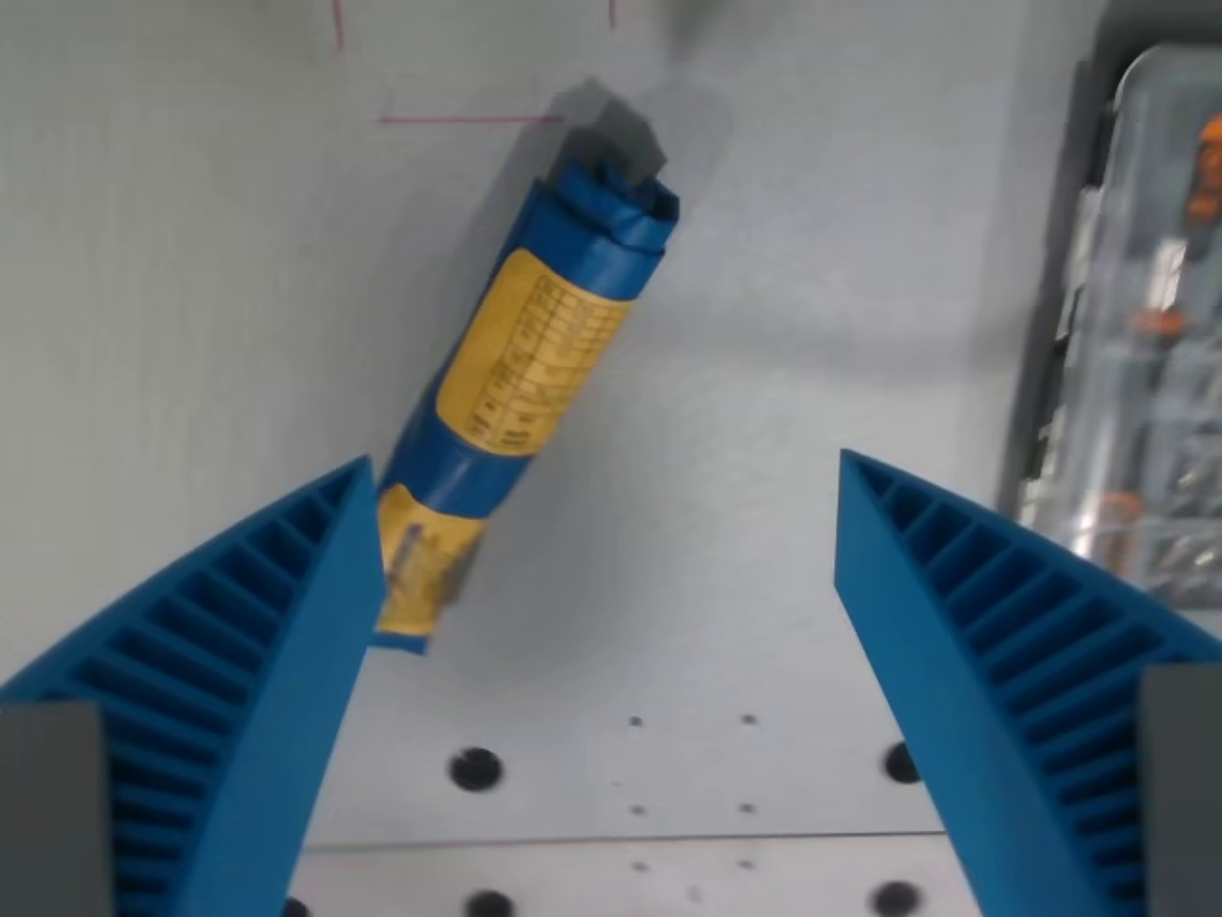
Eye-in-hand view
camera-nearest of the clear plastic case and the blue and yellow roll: the blue and yellow roll
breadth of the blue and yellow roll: 3.2cm
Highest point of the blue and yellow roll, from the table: 3.6cm
